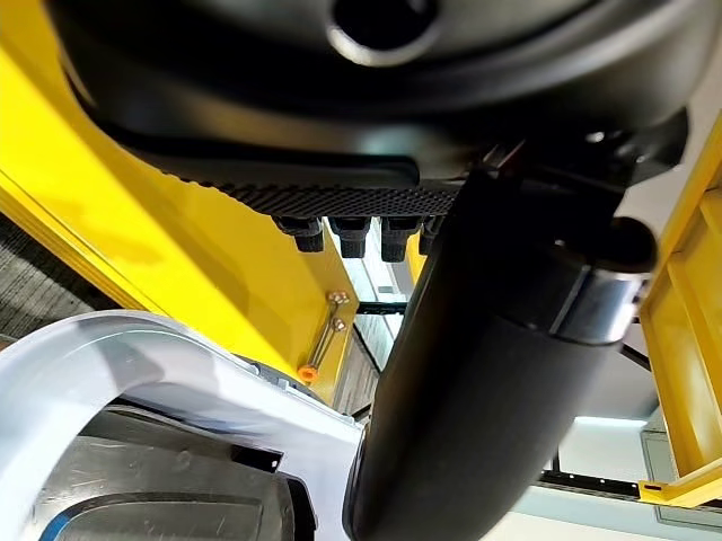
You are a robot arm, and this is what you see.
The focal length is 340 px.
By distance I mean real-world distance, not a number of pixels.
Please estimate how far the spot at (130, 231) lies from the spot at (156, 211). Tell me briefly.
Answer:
roughly 4.0 centimetres
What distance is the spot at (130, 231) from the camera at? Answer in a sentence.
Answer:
It's roughly 38.8 centimetres from the lens.
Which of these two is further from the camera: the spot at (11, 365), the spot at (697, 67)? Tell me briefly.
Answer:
Probably the spot at (11, 365).
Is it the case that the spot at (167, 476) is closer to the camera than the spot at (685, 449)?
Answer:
yes
